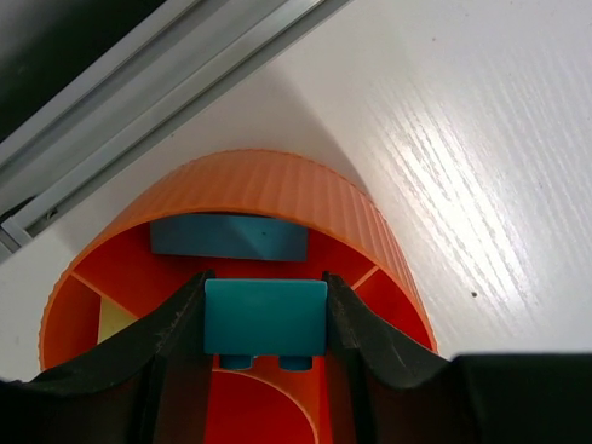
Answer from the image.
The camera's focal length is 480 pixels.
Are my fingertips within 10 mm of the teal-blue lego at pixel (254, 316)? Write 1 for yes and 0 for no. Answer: 0
